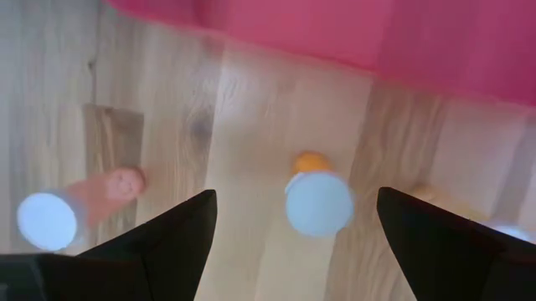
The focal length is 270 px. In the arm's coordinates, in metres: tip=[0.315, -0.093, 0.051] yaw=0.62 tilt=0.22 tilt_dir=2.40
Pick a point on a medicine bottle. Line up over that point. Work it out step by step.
Medicine bottle: at (318, 204)
Going straight down, the gripper lands at: (295, 200)
Error right in the image ~ 0.009 m
Error up in the image ~ 0.000 m
Image right, in the arm's axes = (cos(yaw), sin(yaw)) = (cos(0.62), sin(0.62)) = (0.814, 0.581)
Image up, in the arm's axes = (-sin(yaw), cos(yaw)) = (-0.581, 0.814)
Move = error right * image right + error up * image up = 0.009 * (0.814, 0.581) + 0.000 * (-0.581, 0.814) = (0.007, 0.005) m
Goal = tip + move = (0.315, -0.093) + (0.007, 0.005) = (0.322, -0.088) m
Distance to move = sqrt(0.007**2 + 0.005**2) = 0.009 m
Lined up before the move (within 0.02 m)? 0.009 < 0.02, so yes
